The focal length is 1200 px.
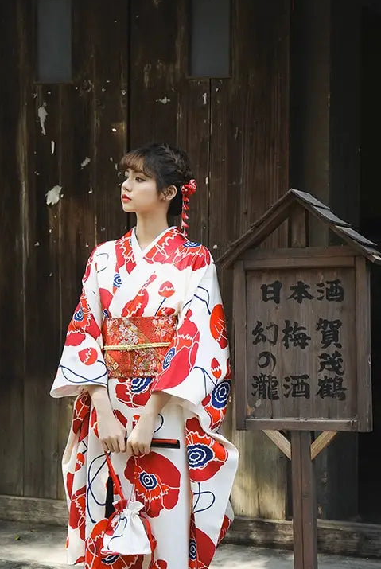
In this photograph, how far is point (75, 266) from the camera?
20.9 feet

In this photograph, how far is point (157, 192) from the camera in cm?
471

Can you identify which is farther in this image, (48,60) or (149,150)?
(48,60)

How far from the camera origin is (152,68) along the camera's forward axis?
6216 mm

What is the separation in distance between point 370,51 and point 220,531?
666 centimetres

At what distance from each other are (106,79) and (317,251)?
7.72 feet

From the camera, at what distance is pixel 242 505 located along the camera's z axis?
20.0ft

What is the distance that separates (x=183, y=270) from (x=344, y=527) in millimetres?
1874

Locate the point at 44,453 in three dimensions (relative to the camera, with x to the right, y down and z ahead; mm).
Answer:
(-793, 913, 6495)

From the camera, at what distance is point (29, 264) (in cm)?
648

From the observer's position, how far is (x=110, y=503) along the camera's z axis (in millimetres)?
4722

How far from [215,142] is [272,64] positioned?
1.58 feet

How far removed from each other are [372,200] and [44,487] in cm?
507

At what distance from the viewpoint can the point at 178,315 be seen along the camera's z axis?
4659 millimetres

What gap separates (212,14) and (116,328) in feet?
6.96

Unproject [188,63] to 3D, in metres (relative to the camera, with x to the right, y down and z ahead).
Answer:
(-0.01, -1.13, 6.14)

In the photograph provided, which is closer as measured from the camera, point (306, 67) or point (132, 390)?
point (132, 390)

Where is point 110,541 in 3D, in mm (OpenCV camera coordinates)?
(-305, 975, 4553)

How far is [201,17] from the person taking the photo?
20.1 ft

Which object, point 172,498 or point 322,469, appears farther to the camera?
point 322,469

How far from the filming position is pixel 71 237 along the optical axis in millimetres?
6384
